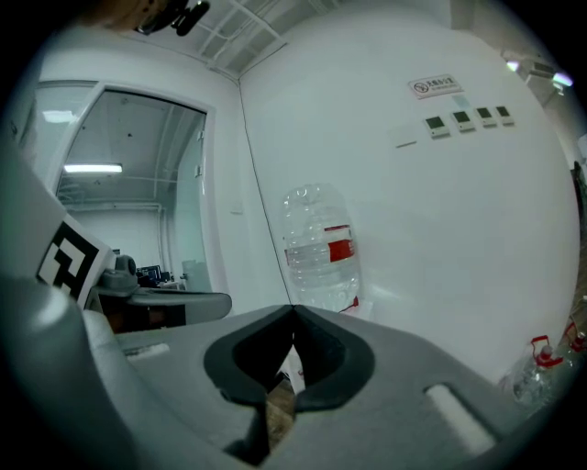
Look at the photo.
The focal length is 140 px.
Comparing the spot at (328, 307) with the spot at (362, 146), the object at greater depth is the spot at (362, 146).
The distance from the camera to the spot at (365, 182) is 51.1 cm.
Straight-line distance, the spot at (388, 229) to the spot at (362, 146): 36.7 cm.
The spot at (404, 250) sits 44.1 cm from the camera.
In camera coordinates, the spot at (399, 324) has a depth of 43.7 cm.
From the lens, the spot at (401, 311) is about 43.9 cm away.
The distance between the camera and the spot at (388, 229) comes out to 47.4 cm.
